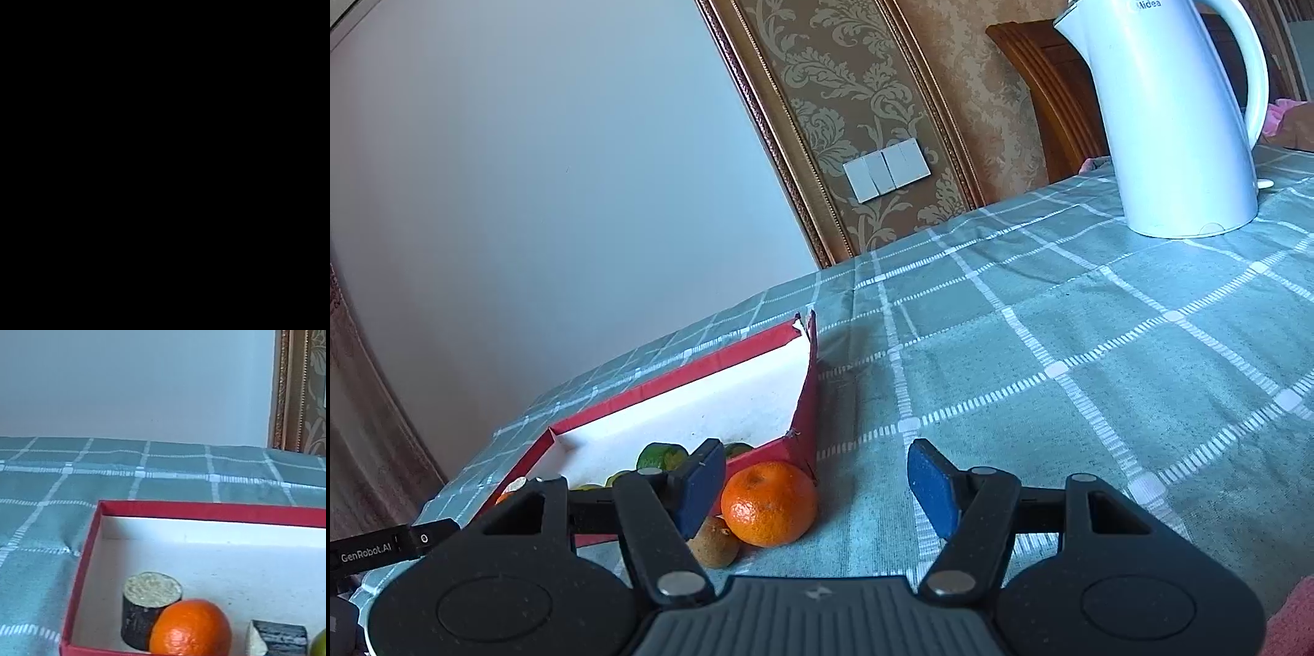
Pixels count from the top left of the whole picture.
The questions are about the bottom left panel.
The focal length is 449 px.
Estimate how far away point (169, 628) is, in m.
0.206
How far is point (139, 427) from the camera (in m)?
0.871
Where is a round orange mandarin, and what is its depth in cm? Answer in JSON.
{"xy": [190, 629], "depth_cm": 20.2}
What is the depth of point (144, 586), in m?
0.245
